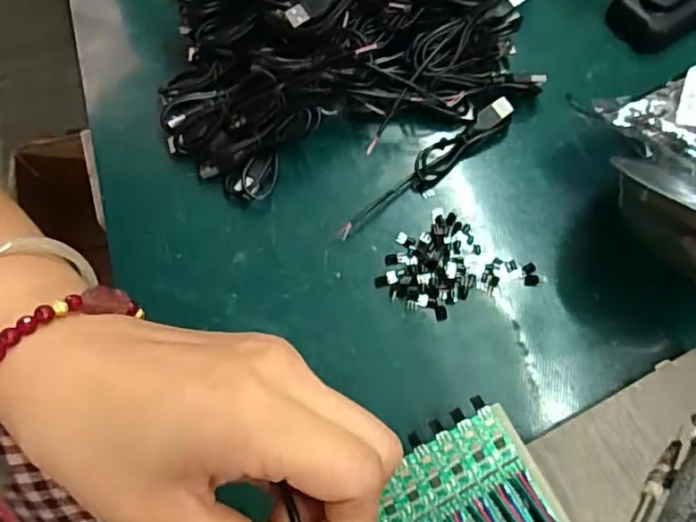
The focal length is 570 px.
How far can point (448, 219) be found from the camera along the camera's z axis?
1.169 ft

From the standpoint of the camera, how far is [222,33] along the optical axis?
1.233 feet

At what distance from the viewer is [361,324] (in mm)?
332

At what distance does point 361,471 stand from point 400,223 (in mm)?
211

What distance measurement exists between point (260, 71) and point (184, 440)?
10.50 inches

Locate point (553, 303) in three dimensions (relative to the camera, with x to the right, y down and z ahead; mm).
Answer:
(124, 25, 339)

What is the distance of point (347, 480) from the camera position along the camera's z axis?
16.4 centimetres

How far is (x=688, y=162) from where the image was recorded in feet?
1.069

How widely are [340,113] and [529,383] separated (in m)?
0.211

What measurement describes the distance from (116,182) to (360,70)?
0.172 metres

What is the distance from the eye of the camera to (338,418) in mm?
177

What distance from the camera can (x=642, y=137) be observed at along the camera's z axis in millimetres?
347

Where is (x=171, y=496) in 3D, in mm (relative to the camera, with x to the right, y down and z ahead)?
(-50, 67, 165)

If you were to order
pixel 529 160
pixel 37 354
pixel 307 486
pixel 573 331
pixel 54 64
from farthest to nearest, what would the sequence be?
pixel 54 64
pixel 529 160
pixel 573 331
pixel 37 354
pixel 307 486

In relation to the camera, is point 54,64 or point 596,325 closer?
point 596,325

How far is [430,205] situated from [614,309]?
128 mm

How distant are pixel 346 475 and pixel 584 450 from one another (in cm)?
16.2

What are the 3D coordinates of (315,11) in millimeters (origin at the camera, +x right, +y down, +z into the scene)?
(-19, -152, 350)

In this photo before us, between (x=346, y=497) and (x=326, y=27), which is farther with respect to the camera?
(x=326, y=27)

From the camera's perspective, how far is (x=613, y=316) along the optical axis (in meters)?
0.335

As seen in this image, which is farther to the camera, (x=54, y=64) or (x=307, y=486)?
(x=54, y=64)

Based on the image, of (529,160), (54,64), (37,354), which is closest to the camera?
(37,354)

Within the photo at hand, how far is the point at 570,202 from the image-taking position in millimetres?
364
